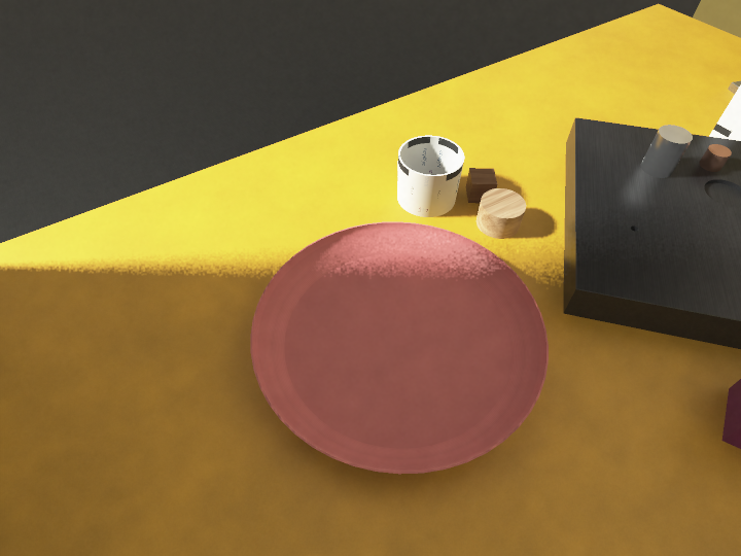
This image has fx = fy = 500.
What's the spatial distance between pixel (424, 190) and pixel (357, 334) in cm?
Approximately 13cm.

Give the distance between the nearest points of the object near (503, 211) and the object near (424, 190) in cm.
Approximately 2cm.

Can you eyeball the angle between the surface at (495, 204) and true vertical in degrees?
Approximately 90 degrees.

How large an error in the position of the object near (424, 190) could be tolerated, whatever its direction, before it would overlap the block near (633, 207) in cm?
Approximately 9cm.

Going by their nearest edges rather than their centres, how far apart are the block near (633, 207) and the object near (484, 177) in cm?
Approximately 6cm.

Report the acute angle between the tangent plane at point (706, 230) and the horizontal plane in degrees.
Approximately 0 degrees.

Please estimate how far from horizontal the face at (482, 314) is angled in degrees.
Approximately 0 degrees.

